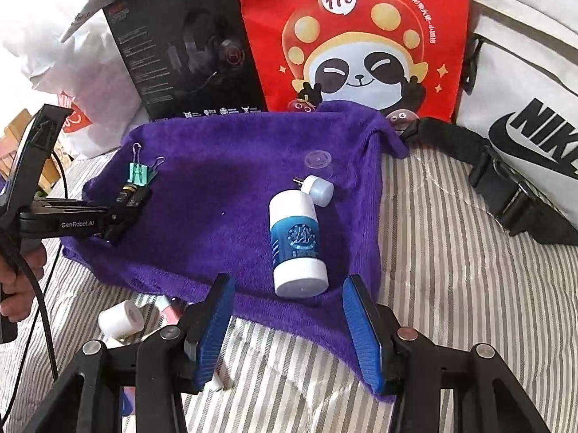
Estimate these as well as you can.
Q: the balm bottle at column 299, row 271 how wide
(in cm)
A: The true width of the balm bottle at column 299, row 271 is 3.3 cm.
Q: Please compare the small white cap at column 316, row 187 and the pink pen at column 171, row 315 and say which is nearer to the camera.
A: The small white cap at column 316, row 187 and the pink pen at column 171, row 315 differ in depth, and the closer of them is the pink pen.
